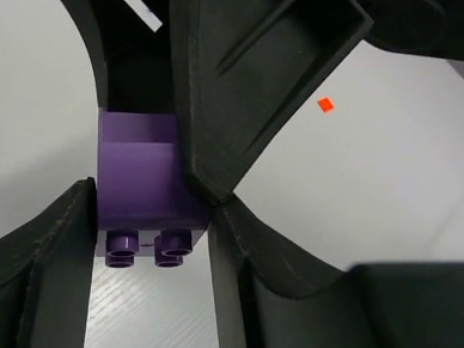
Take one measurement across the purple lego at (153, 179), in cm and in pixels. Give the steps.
Actual size ≈ 4.4 cm
Opposite edges: (153, 115), (153, 255)
Size in the image = 255 − 115 = 140 px
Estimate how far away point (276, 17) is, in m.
0.14
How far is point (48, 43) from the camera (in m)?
0.48
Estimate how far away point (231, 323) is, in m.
0.09
